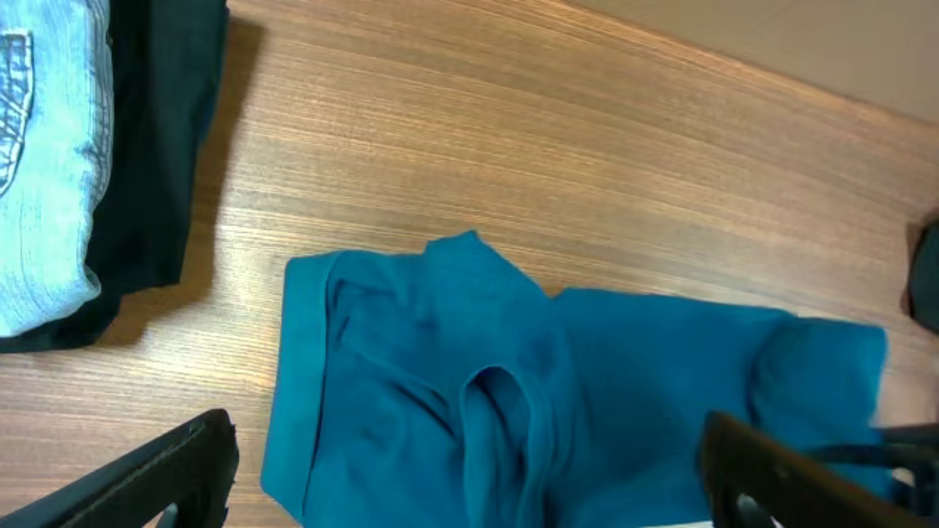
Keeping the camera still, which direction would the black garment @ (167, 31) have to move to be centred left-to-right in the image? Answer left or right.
right

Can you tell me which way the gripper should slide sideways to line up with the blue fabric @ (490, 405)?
right

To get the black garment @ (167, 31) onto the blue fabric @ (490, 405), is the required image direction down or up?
down

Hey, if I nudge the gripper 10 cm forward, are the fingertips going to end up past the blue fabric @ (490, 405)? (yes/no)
No

